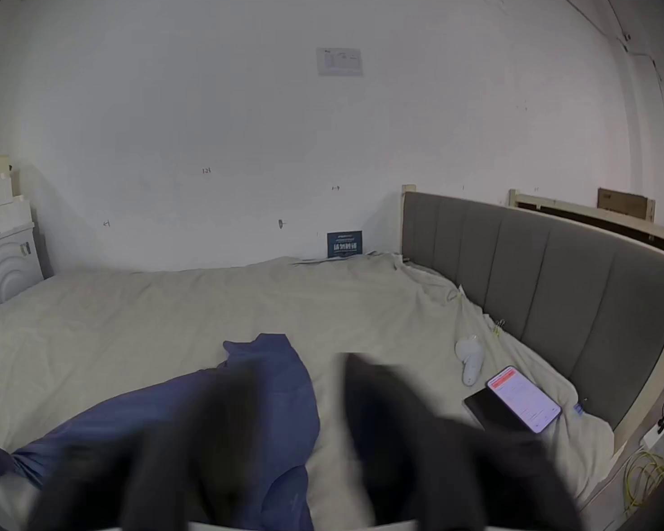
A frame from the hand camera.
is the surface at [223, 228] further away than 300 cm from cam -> No.
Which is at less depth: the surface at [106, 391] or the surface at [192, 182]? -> surface at [106, 391]
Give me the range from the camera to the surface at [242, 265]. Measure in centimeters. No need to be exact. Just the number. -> 123
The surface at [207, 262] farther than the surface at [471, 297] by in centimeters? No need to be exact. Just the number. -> 50
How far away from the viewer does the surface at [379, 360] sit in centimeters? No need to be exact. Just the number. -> 53
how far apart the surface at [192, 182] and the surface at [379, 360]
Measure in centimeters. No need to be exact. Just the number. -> 111
